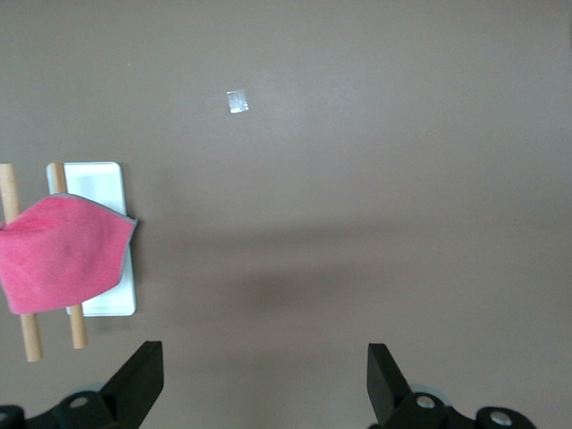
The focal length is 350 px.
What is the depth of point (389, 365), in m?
0.127
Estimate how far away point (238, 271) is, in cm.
53.8
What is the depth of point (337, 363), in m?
0.562
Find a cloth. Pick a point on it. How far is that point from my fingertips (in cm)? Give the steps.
Where the fingertips would meet: pixel (267, 349), depth ~ 16.4 cm
Cloth: pixel (64, 246), depth ~ 40.9 cm
Forward = object depth - fingertip depth = 40.9 - 16.4 = 24.5 cm
Right of the fingertips ~ -25.7 cm
Down from the fingertips ~ -2.9 cm
Distance = sqrt(forward**2 + right**2 + down**2) = sqrt(24.5**2 + (-25.7)**2 + (-2.9)**2) = 35.6 cm
